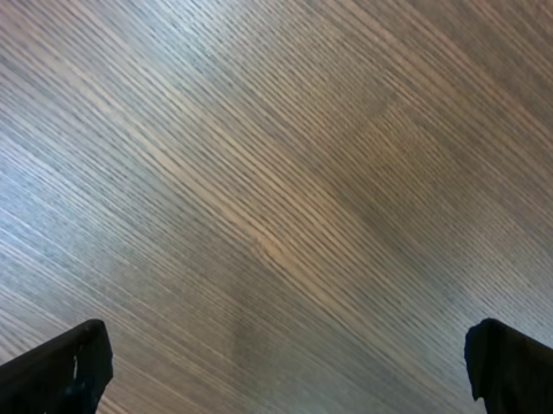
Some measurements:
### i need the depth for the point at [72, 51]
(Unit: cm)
16.9 cm.

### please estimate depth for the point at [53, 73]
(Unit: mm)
171 mm.

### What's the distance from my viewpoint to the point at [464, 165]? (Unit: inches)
6.8 in.

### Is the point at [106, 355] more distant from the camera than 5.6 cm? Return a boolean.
True

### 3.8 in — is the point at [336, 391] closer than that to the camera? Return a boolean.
False

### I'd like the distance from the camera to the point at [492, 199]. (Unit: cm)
17.5 cm.

